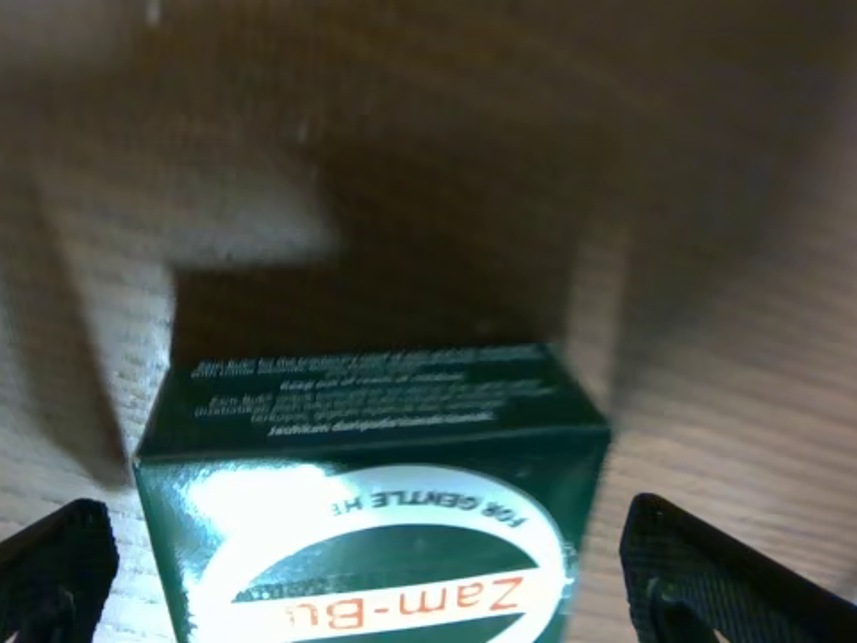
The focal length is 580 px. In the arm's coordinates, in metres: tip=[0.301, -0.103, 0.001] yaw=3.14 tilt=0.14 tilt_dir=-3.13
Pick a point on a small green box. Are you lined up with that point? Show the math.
Small green box: pixel (368, 483)
Where the gripper would land: (347, 528)
Gap right in the image ~ 0.001 m
Gap up in the image ~ 0.021 m
Image right, in the arm's axes = (cos(yaw), sin(yaw)) = (cos(3.14), sin(3.14)) = (-1.000, 0.002)
Image up, in the arm's axes = (-sin(yaw), cos(yaw)) = (-0.002, -1.000)
Move = gap right * image right + gap up * image up = 0.001 * (-1.000, 0.002) + 0.021 * (-0.002, -1.000) = (-0.001, -0.021) m
Target = tip + move = (0.301, -0.103) + (-0.001, -0.021) = (0.300, -0.124) m
Distance to move = sqrt((-0.001)**2 + (-0.021)**2) = 0.021 m
Lined up (within 0.02 m)? 0.021 >= 0.02, so no
